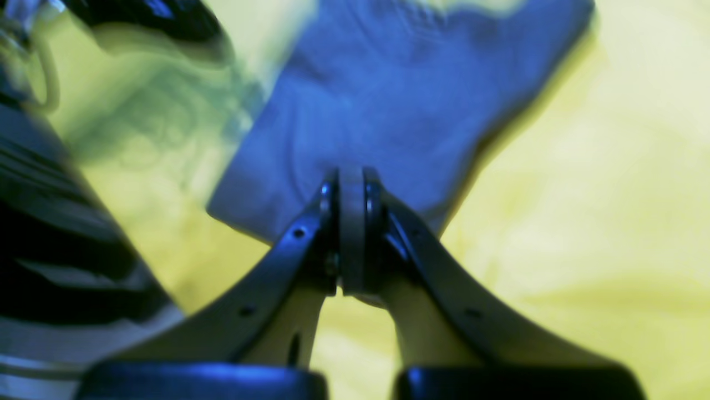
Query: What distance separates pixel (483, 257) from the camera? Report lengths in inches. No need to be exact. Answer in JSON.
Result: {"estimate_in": 8}
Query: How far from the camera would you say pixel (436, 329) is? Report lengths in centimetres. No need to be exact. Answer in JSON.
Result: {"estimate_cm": 6}
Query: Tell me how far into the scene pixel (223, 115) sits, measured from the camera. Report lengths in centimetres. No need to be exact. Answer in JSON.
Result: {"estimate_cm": 30}
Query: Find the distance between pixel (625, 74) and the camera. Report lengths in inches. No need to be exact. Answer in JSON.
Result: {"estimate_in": 8}
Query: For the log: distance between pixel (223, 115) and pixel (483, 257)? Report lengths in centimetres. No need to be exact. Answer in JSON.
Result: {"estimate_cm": 27}
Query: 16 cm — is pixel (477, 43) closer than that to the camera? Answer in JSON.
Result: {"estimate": false}
